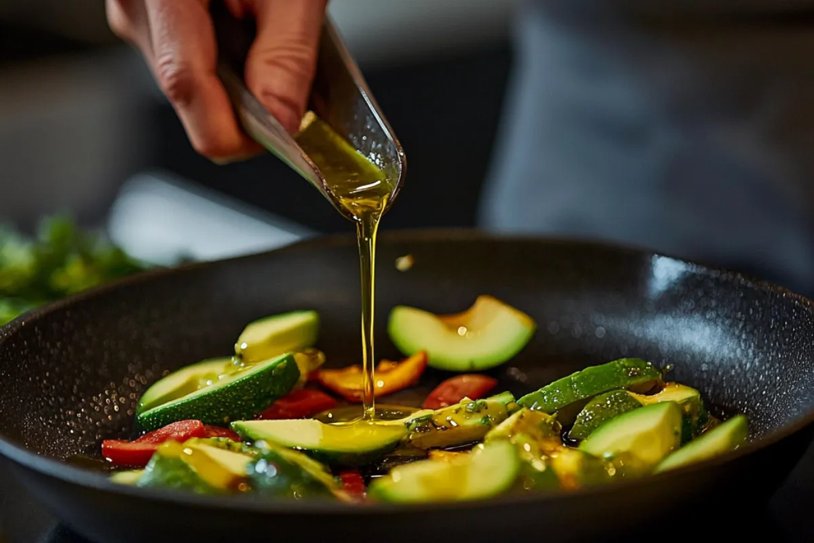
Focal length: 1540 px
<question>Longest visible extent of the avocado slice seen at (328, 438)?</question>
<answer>approx. 6.2 centimetres</answer>
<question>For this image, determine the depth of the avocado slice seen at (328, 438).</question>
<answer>approx. 57.2 centimetres</answer>
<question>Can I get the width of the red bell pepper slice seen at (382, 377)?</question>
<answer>approx. 1.3 centimetres</answer>
